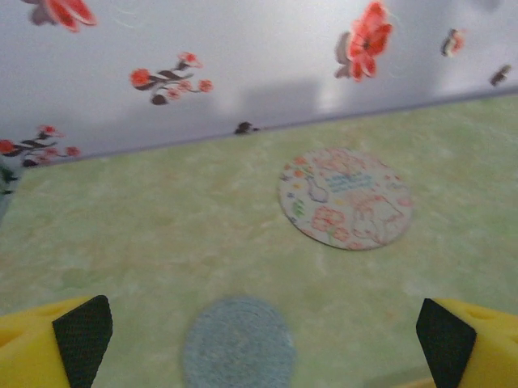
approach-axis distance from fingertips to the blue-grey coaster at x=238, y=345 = 12.3 cm
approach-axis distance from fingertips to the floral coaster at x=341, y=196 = 30.5 cm
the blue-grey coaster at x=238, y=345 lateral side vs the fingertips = left
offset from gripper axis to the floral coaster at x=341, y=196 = 10.3 cm right, then 13.9 cm down
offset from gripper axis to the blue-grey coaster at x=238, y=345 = 2.3 cm left, then 20.0 cm down
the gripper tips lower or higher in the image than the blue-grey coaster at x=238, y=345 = higher
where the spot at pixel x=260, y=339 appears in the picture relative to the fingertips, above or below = below
